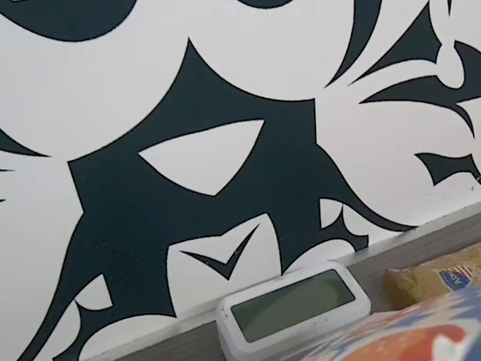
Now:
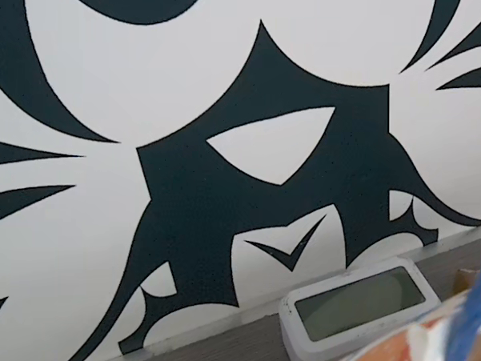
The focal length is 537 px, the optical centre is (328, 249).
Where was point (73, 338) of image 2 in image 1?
[4, 355]
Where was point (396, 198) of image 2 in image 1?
[326, 206]
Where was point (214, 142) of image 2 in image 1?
[146, 155]
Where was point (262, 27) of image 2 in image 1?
[190, 45]
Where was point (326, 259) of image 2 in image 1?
[261, 267]
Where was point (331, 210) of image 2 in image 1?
[264, 219]
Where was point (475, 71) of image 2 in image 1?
[394, 86]
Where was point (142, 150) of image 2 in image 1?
[73, 163]
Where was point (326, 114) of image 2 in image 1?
[256, 126]
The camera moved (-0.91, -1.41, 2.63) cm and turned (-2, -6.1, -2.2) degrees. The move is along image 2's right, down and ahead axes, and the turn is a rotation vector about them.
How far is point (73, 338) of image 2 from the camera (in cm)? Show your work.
In image 1: (4, 355)
Lens distortion: small, but non-square pixels can throw off triangulation
Depth ≈ 50.4 cm
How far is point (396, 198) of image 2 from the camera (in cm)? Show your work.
In image 1: (326, 206)
Lens distortion: small
Without the rotation = (326, 206) rotated by (2, 6.1, 2.2) degrees = (385, 188)
Parallax in x = 385 − 396 = -11 px
Pixels from centre = 385 − 328 = 57 px
Depth = (focal length × move right − pixels from centre × move ahead) / parallax = (537 × (-0.91) − 57 × 2.63) / (-11) = (-488.67 − 149.91) / (-11) = -638.58 / (-11) = 58.1 cm
